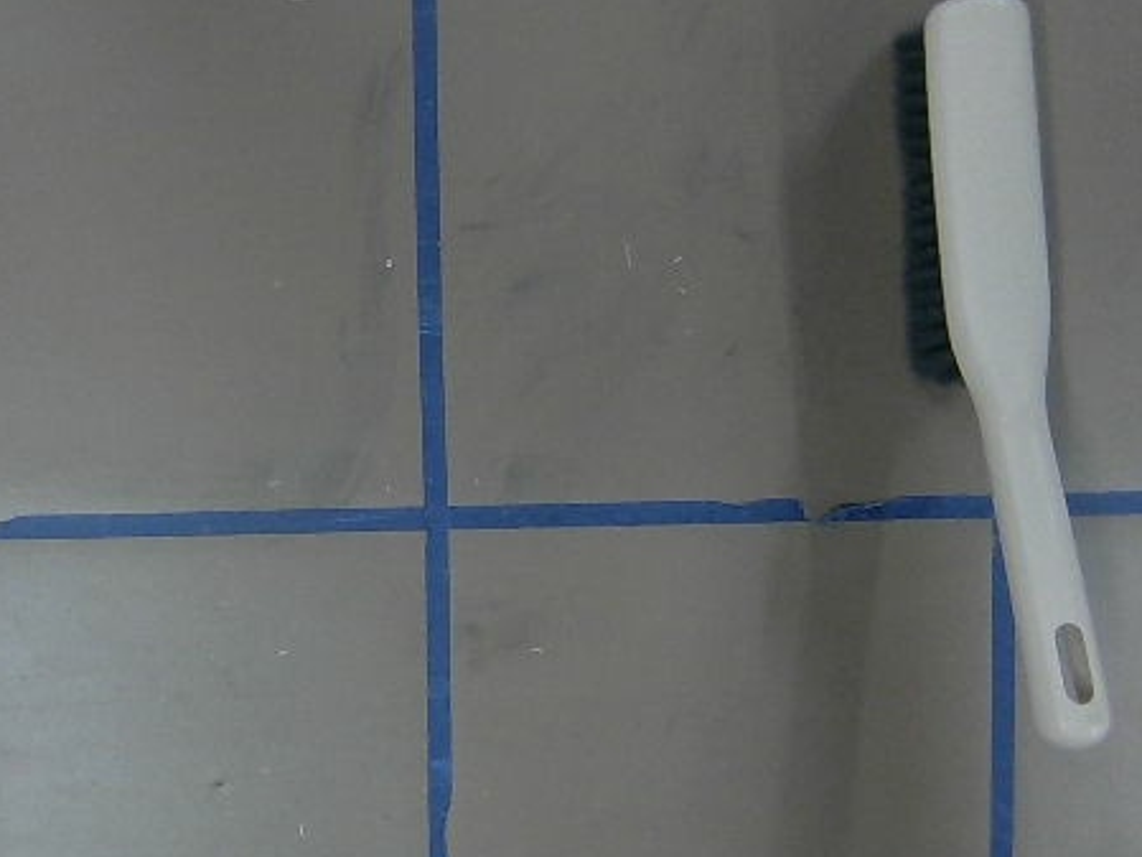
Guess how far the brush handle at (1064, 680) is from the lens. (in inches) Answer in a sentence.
Relative to the camera, the brush handle at (1064, 680) sits at a depth of 16.3 inches.

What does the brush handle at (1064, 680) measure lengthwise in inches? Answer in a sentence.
Judging from the image, the brush handle at (1064, 680) is about 4.8 inches long.

